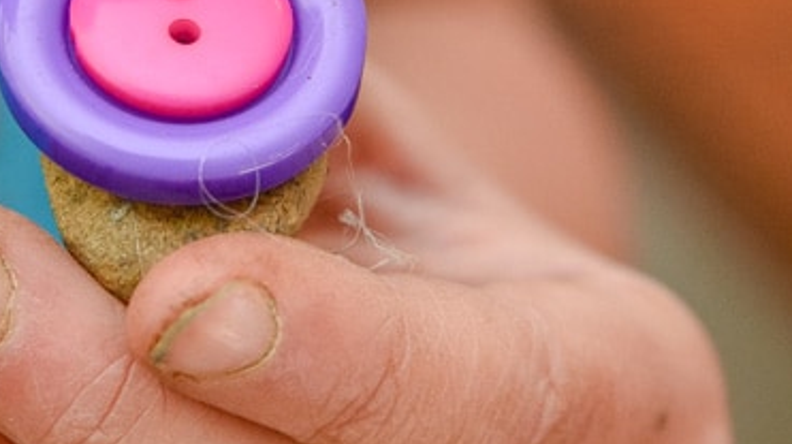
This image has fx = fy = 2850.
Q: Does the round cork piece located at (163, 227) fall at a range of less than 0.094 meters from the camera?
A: No
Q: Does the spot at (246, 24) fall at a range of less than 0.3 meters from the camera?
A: Yes
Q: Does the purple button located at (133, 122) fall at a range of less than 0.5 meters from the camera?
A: Yes
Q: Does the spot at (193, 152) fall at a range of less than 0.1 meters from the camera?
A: No
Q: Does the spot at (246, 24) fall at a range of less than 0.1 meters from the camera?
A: No
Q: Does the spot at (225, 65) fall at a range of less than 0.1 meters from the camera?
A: No
